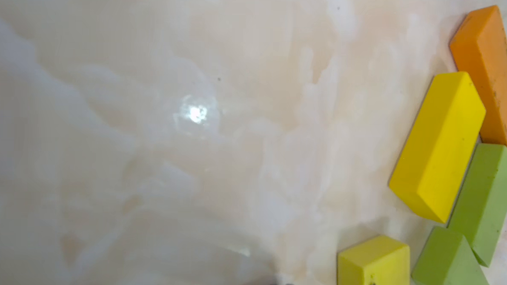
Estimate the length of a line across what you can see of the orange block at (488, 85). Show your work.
Actual size ≈ 7.3 cm
Opposite edges: (470, 12), (504, 145)
Size in the image = sqrt((504 - 470)^2 + (145 - 12)^2) = 137 px
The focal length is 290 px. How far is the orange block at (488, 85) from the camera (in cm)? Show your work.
Distance from the camera = focal length * actual size / size in the image = 290 * 7.3 / 137 = 15.5 cm
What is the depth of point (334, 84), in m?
0.105
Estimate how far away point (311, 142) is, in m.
0.101
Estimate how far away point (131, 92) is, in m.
0.069
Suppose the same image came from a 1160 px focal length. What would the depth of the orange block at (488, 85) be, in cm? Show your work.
Distance from the camera = focal length * actual size / size in the image = 1160 * 7.3 / 137 = 61.8 cm
